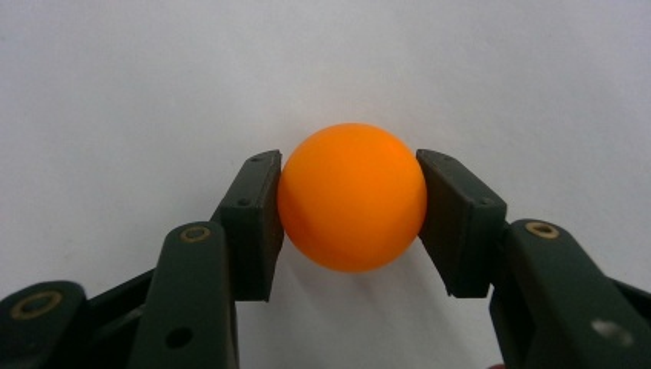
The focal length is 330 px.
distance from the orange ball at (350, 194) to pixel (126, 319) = 6 cm
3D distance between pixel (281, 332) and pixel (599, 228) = 12 cm
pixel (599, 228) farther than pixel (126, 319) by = 6 cm
